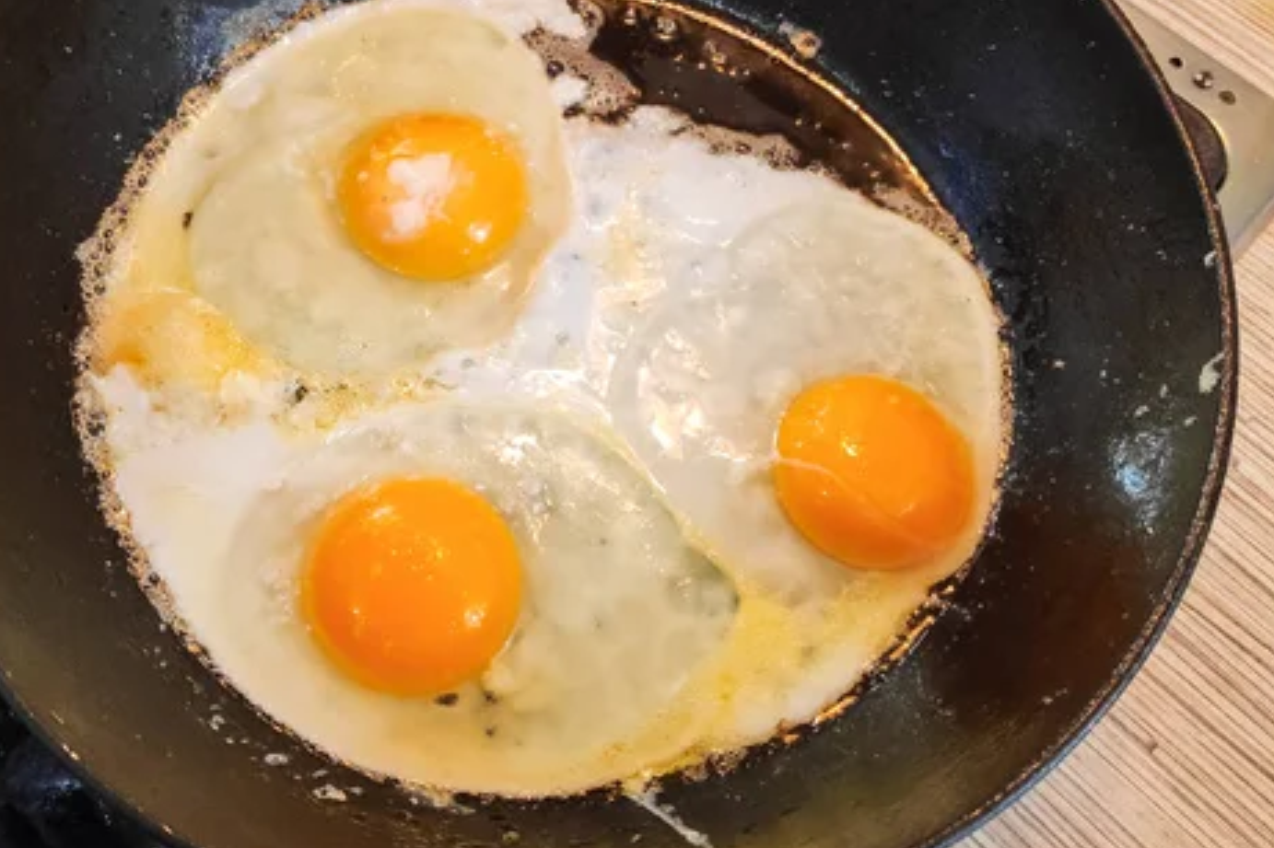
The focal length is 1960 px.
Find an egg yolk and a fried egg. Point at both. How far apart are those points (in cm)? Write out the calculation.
Egg yolk: pixel (413, 584), depth ≈ 34.4 cm
Fried egg: pixel (526, 401), depth ≈ 37.1 cm
Gap across the image ≈ 3.7 cm
Depth gap = 37.1 − 34.4 = 2.7 cm
Straight-line distance = √(gap across the image² + depth gap²) = √(3.7² + 2.7²) = 4.6 cm
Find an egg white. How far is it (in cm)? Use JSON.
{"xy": [578, 371], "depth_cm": 37.3}
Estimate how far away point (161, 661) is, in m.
0.35
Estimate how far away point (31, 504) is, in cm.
35.2
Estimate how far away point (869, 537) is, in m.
0.36
